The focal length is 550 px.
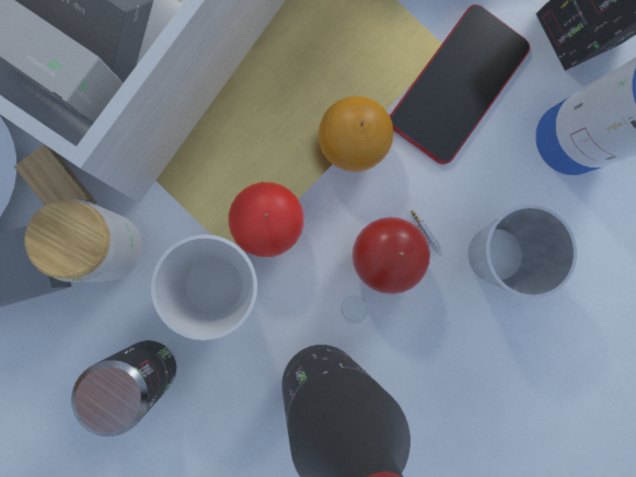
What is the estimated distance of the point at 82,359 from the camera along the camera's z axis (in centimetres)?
51.2

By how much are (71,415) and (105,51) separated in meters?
0.328

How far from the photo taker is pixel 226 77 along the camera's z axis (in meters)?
0.531

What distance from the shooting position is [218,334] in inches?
17.31

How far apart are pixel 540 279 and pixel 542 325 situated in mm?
70

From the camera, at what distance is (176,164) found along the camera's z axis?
0.532 metres

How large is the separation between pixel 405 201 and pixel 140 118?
0.269m

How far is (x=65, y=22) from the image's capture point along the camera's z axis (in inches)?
18.10

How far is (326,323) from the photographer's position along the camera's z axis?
1.756 ft

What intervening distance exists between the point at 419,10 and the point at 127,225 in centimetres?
36.1

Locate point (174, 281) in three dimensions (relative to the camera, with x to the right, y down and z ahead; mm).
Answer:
(-127, 38, 486)

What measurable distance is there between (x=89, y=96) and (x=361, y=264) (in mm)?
258

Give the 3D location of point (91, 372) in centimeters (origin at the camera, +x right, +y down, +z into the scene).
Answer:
(-15.9, 9.4, 38.4)

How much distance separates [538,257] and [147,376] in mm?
367

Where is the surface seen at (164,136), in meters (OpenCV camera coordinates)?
(-0.132, -0.088, 0.473)

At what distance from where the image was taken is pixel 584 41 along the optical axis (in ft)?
1.742

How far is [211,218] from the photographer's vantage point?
532 mm

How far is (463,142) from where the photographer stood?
553 mm
